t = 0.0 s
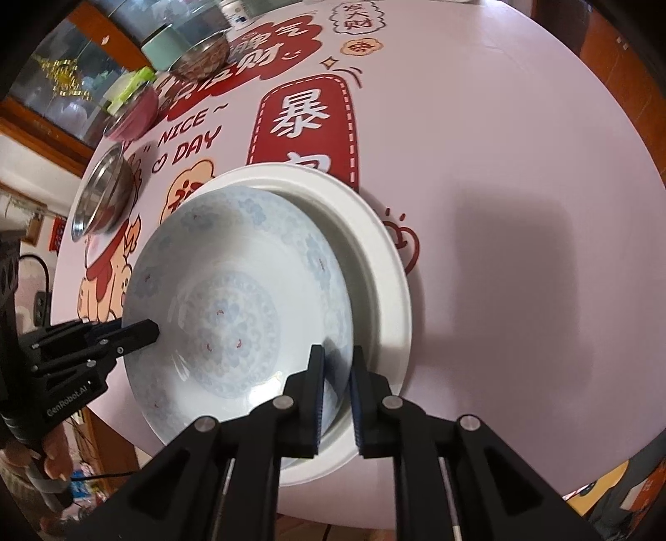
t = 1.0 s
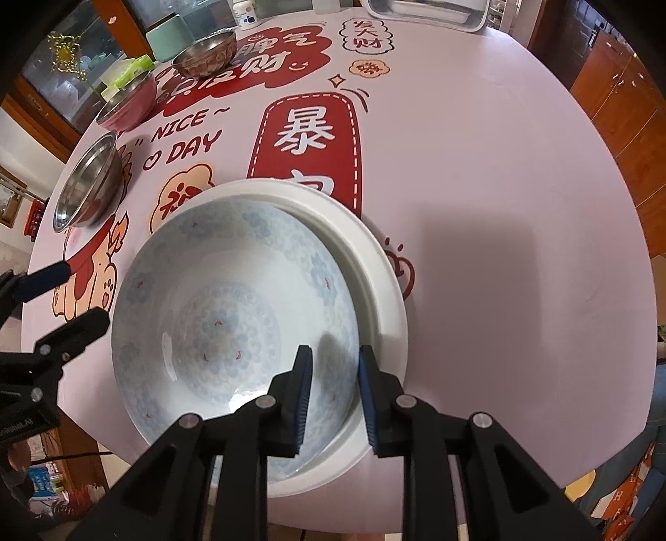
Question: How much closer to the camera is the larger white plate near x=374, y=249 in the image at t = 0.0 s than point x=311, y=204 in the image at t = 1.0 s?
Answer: 2.7cm

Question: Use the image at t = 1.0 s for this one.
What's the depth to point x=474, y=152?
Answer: 18.3cm

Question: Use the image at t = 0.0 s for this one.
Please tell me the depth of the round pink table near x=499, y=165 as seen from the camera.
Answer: 14.2cm

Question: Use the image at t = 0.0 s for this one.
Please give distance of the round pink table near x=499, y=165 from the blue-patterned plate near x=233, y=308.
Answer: 21.3cm

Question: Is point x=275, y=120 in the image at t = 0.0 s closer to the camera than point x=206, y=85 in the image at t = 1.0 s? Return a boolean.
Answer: True

